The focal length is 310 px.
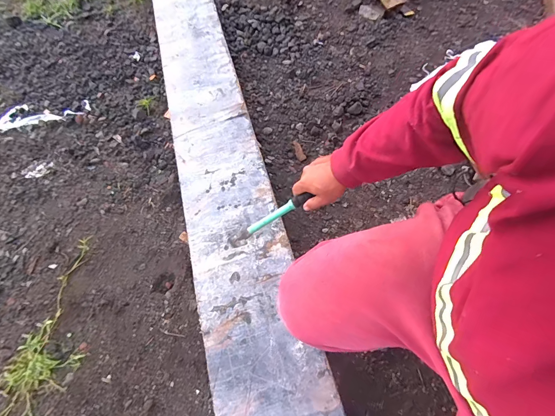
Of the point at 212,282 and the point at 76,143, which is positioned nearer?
the point at 212,282

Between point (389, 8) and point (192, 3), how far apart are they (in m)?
0.780

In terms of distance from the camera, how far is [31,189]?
985 millimetres

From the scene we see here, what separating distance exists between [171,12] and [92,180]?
0.757m

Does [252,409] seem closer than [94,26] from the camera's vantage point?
Yes

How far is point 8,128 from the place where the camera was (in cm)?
110.5

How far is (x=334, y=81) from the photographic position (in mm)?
1080

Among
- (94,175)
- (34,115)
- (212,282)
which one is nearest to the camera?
(212,282)

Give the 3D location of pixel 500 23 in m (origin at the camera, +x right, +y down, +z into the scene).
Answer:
(0.795, -0.656, 1.081)

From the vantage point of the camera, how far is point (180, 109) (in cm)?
101.3

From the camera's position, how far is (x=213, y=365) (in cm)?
68.1

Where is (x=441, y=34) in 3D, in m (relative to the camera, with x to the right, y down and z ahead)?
(0.590, -0.625, 1.096)

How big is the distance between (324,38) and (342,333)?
111.8 centimetres

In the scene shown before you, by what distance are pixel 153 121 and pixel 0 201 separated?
1.697 feet

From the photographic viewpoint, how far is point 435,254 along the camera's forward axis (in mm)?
408

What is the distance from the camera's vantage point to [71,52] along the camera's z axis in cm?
126.4

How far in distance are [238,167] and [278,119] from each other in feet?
0.848

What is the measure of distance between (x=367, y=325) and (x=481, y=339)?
0.155 m

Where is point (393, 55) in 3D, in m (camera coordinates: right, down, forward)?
(0.412, -0.541, 1.082)

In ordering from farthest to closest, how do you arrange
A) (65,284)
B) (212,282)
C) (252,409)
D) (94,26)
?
(94,26), (65,284), (212,282), (252,409)

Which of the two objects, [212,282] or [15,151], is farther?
[15,151]

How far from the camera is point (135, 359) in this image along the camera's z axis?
756mm

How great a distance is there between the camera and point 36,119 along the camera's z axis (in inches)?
44.16
